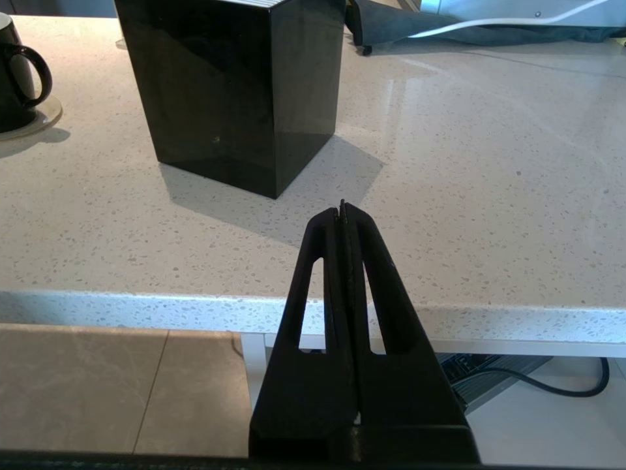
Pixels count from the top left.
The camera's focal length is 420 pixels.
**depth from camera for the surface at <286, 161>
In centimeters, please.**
~33.2 centimeters.

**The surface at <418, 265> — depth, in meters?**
~0.295 meters.

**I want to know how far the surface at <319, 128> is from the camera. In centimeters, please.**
~37.6 centimeters.

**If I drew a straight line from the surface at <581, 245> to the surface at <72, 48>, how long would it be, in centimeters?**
~66.2 centimeters.

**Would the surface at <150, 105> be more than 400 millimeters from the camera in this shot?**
No.

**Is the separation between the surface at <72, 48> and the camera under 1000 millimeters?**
Yes.

